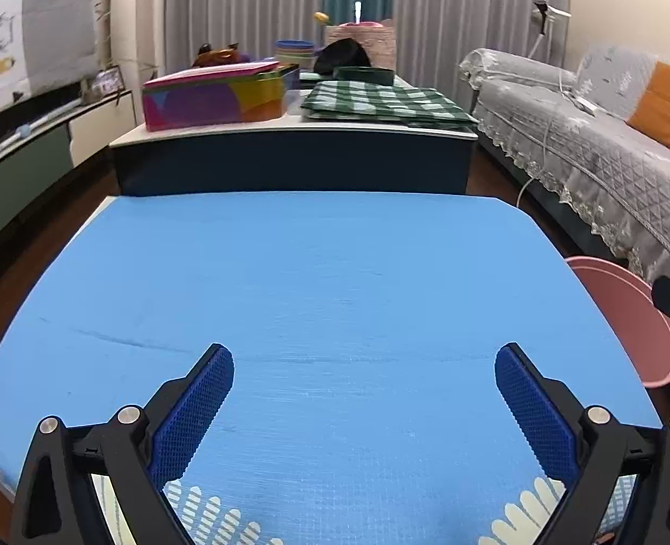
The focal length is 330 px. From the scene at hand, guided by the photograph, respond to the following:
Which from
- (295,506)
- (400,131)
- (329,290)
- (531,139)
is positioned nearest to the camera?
(295,506)

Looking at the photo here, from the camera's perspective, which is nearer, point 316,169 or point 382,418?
point 382,418

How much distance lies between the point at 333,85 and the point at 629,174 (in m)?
0.75

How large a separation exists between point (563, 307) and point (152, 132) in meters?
0.63

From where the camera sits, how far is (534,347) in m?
0.25

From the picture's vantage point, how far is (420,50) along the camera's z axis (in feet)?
5.84

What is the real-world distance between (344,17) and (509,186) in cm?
149.5

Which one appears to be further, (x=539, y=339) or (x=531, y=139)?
(x=531, y=139)

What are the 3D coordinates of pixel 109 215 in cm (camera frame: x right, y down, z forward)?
(-35.9, -8.2, 42.9)

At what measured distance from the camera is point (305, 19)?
166.8cm

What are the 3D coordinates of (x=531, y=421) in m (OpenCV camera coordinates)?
(0.055, 0.045, 0.076)

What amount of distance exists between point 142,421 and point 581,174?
1.08 meters

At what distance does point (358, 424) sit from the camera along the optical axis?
0.696 ft

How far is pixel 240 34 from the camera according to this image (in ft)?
5.66

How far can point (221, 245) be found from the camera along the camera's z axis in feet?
1.23

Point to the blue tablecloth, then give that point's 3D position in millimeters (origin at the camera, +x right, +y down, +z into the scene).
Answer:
(312, 290), at (-22, 17, 319)

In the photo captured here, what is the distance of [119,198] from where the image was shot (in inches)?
18.50

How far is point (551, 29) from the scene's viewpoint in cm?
140.6
